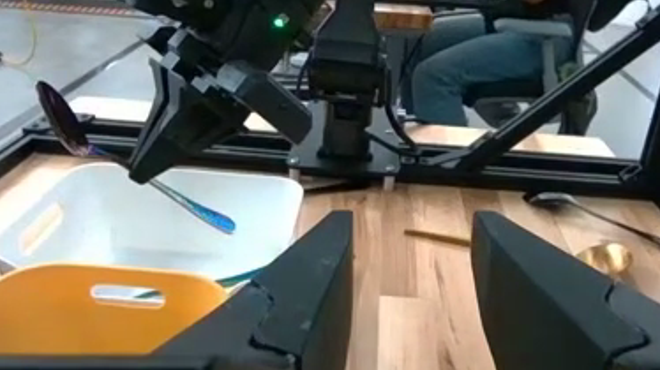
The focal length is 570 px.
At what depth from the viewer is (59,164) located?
0.66 metres

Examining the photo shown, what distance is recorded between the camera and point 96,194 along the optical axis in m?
0.50

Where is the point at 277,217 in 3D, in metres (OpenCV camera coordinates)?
(-0.042, 0.026, 0.476)

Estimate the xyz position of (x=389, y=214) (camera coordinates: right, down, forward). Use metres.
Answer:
(0.062, 0.029, 0.595)

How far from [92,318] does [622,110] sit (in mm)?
3248

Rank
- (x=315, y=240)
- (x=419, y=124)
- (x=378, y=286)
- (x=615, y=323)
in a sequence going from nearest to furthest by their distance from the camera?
(x=615, y=323)
(x=315, y=240)
(x=378, y=286)
(x=419, y=124)

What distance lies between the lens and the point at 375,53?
22.89 inches

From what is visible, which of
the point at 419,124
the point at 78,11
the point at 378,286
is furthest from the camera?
the point at 78,11

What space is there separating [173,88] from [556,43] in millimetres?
1330

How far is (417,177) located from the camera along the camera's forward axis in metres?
0.65

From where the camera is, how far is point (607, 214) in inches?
23.72

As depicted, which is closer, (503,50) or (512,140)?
(512,140)

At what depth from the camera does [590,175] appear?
64.9 centimetres

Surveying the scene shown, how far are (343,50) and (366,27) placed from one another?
3.3 cm

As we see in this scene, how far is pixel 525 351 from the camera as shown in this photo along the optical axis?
0.08 metres

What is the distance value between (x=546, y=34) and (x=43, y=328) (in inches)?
54.99

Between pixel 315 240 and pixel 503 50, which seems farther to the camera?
pixel 503 50

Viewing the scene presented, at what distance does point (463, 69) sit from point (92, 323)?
4.434ft

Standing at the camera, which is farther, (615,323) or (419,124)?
(419,124)

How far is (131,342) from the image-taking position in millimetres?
388

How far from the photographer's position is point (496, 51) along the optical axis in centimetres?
152.2

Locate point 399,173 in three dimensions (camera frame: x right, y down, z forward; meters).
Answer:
(0.081, -0.014, 0.652)

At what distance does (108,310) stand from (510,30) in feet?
4.44
